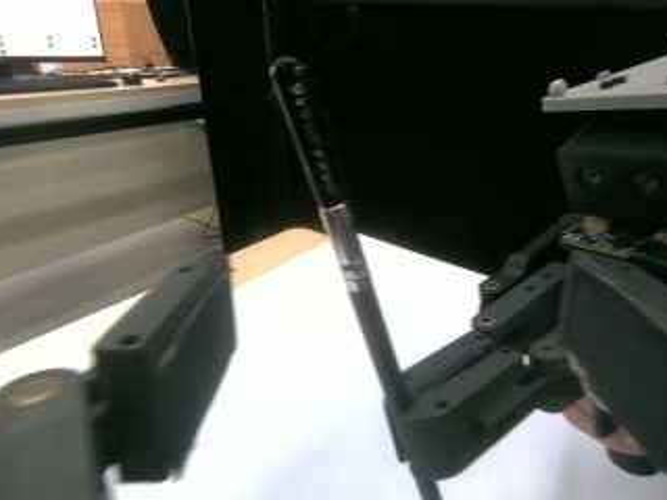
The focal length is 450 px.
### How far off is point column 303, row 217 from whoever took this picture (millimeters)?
1604 millimeters

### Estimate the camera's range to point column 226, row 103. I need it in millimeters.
1312 millimeters

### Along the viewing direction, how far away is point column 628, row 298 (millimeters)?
75 millimeters

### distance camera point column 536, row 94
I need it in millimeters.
1034 millimeters

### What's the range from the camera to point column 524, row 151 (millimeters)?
1094 millimeters

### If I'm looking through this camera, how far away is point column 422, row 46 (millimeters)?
1196 millimeters

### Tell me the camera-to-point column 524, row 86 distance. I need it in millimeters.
1049 millimeters

